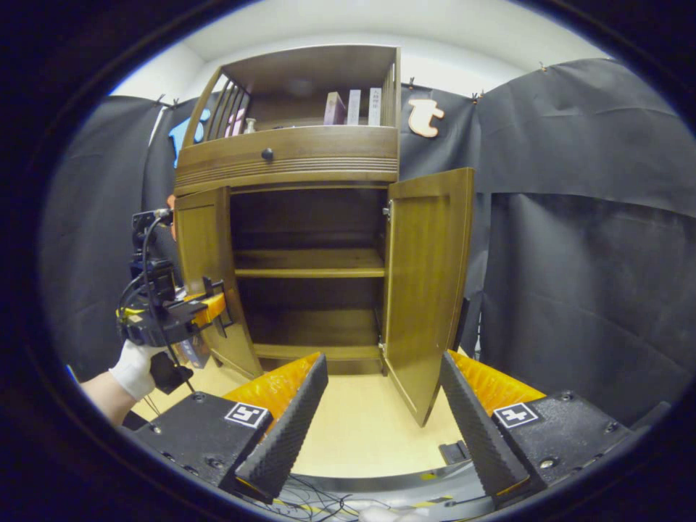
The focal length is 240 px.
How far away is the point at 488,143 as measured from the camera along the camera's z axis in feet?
2.831

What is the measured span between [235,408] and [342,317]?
0.788 m

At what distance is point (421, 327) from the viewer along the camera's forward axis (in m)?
0.334

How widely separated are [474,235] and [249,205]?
1042 mm

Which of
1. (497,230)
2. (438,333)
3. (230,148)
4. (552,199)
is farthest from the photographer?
(497,230)

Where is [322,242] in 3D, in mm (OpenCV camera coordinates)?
(-96, -77, 847)

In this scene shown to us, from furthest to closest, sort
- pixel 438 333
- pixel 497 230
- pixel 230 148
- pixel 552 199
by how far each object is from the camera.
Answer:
pixel 497 230 → pixel 552 199 → pixel 230 148 → pixel 438 333

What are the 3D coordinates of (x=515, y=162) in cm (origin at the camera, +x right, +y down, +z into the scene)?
(68.3, -49.1, 69.3)

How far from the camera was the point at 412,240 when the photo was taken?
0.362 meters

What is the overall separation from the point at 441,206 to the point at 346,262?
37.8cm

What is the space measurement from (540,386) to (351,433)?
758 millimetres

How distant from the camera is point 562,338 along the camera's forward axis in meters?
0.489

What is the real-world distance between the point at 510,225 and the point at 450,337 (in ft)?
2.755

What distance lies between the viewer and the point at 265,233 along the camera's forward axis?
0.831 meters

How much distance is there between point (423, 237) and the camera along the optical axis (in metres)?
0.320

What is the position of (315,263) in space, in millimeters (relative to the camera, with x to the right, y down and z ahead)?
(-86, 7, 604)

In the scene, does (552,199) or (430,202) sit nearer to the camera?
(430,202)

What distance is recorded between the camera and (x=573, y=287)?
478 millimetres

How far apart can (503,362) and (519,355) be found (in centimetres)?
13.4

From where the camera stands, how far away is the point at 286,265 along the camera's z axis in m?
0.581

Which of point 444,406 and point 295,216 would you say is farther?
point 295,216

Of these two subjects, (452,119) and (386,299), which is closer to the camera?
(386,299)

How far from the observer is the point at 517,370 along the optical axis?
2.203 feet
